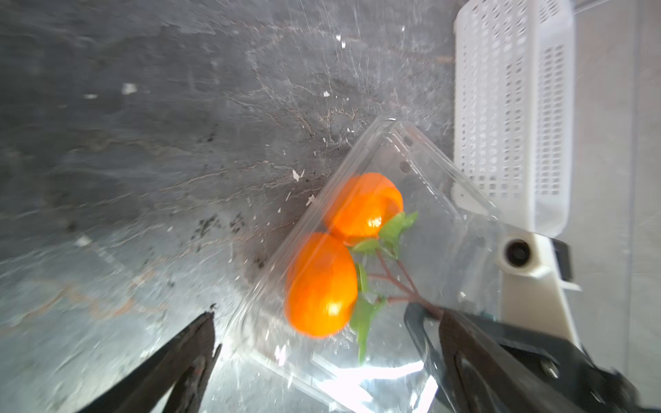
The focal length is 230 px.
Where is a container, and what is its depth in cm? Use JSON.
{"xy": [317, 362], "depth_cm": 20.9}
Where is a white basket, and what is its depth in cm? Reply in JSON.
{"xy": [515, 36], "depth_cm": 26.3}
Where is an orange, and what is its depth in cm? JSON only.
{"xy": [320, 306], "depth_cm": 13.7}
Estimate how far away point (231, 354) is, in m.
0.16
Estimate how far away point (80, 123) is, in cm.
11.4
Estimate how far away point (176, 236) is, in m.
0.14
